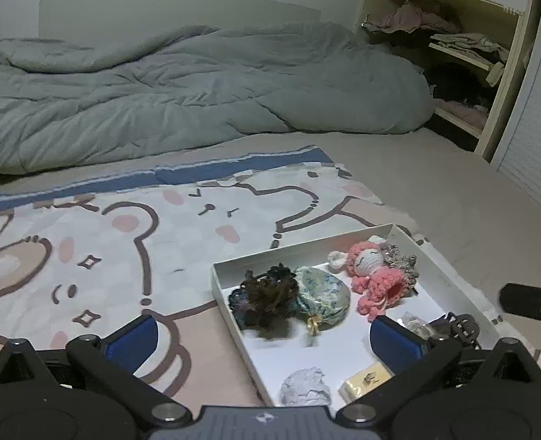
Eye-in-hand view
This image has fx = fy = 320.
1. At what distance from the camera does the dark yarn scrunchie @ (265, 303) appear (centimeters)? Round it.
Close to 34 centimeters.
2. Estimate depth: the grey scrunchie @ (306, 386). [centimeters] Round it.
It's 28 centimeters away.
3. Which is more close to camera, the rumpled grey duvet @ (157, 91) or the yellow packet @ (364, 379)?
The closer one is the yellow packet.
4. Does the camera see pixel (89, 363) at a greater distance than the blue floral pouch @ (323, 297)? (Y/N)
N
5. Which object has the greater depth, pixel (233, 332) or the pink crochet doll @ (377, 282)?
Probably the pink crochet doll @ (377, 282).
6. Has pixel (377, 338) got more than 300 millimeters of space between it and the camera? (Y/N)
N
